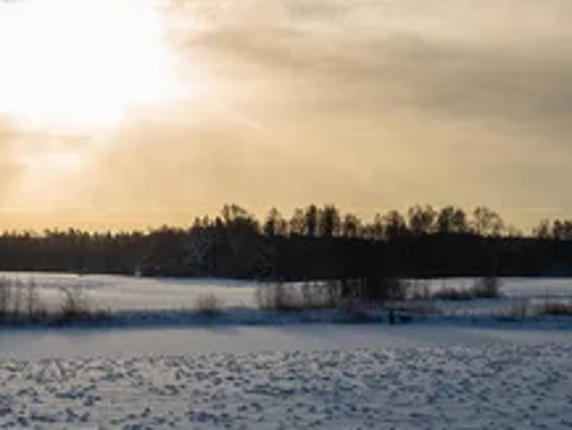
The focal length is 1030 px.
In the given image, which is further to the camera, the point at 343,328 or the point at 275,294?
the point at 275,294

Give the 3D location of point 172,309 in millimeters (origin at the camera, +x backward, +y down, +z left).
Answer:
(-49473, 4626, 5520)

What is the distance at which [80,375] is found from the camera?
74.8 ft

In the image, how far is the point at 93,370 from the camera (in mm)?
24027

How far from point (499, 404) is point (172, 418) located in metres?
5.78

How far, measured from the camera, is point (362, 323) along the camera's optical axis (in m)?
48.2

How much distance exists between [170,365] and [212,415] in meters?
9.12

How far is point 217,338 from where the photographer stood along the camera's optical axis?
3867 centimetres

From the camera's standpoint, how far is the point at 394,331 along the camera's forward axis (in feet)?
143

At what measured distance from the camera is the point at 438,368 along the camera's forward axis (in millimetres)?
24682

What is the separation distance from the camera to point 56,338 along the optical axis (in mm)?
37337

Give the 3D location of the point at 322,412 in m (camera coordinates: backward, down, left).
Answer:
(-17.32, 3.31, -0.58)

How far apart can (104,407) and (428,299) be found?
4492cm

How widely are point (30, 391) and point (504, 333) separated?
27.3 metres

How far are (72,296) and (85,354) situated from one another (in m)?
15.5

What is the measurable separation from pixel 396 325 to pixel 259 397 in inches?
1103

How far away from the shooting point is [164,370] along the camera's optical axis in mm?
24233

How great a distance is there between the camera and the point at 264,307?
168ft
